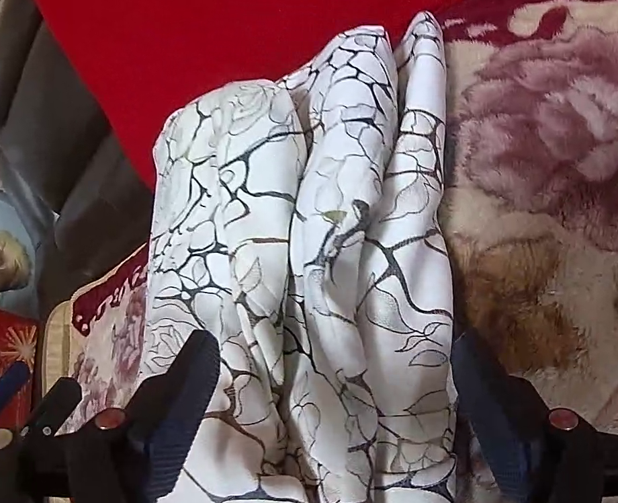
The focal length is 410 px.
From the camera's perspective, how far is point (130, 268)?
0.626 meters

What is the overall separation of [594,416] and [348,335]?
0.093 m

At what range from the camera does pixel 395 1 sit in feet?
0.995

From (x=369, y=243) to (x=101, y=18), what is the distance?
50.1cm

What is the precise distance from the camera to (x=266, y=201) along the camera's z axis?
0.175 m

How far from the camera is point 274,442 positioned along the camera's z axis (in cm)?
14.2

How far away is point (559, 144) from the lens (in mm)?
160

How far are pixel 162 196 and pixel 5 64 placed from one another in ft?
2.281

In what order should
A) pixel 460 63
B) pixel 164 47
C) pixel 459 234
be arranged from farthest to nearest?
1. pixel 164 47
2. pixel 460 63
3. pixel 459 234

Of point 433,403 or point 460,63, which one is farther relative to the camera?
point 460,63

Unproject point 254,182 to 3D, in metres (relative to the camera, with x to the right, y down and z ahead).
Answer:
(-0.024, -0.030, 0.179)

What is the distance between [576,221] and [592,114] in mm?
63

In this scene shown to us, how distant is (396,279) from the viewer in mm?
144

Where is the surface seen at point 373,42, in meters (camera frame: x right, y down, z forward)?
(0.032, -0.108, 0.192)

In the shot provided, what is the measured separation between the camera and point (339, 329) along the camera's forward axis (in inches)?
5.16

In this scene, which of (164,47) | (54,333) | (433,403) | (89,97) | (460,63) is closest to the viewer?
(433,403)

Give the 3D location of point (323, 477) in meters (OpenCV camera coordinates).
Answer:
(0.004, 0.075, 0.122)

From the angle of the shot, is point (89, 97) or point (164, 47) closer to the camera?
point (164, 47)

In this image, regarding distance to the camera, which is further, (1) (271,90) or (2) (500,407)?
(1) (271,90)

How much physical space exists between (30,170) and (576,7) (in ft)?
3.276

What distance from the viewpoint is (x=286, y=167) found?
176 mm

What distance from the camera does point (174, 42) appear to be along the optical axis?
411 millimetres

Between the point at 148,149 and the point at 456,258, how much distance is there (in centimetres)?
45.2
